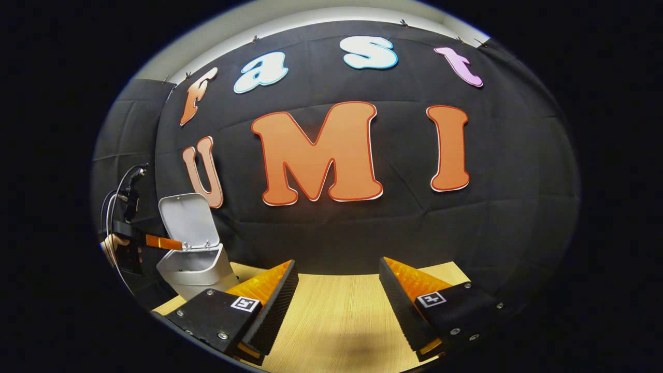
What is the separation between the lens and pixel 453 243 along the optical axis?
49.0 cm

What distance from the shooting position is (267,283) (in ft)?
0.33

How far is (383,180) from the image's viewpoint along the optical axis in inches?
17.76

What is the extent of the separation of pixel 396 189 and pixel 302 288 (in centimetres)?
58.4

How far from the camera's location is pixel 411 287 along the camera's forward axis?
84 millimetres

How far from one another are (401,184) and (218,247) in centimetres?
57.4

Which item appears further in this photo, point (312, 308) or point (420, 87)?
point (312, 308)

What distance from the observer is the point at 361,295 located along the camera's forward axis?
1.717 feet

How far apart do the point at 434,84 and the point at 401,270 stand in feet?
1.89

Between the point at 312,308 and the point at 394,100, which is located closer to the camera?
the point at 394,100

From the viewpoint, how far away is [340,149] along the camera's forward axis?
43.3cm

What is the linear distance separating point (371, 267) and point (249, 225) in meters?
0.49

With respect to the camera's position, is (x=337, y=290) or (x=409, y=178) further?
(x=337, y=290)

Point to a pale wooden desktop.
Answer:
(336, 321)

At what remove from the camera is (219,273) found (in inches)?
11.32

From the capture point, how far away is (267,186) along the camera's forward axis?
1.637 ft

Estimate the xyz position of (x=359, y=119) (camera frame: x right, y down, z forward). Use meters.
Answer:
(0.070, -0.215, 0.406)

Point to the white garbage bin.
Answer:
(199, 269)

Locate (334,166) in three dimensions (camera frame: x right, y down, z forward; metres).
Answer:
(0.004, -0.076, 0.447)
